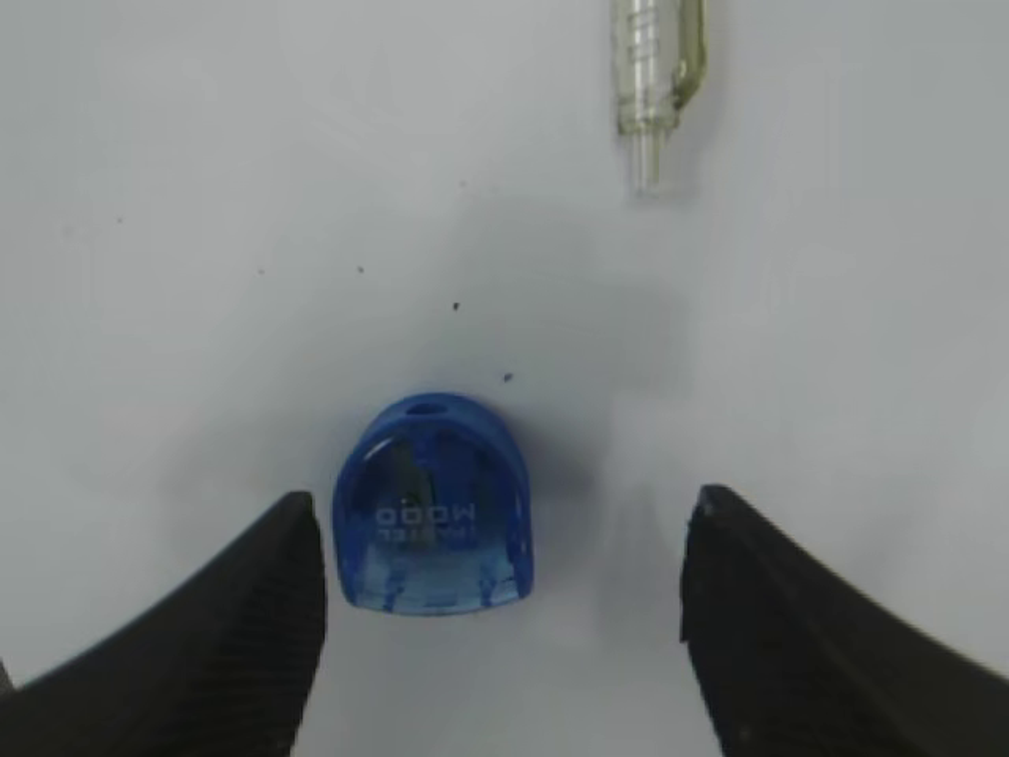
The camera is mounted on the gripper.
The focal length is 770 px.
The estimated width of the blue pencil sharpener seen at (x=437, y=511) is 3.6 cm.
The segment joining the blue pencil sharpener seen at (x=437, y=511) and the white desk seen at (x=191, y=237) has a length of 7.0 cm.
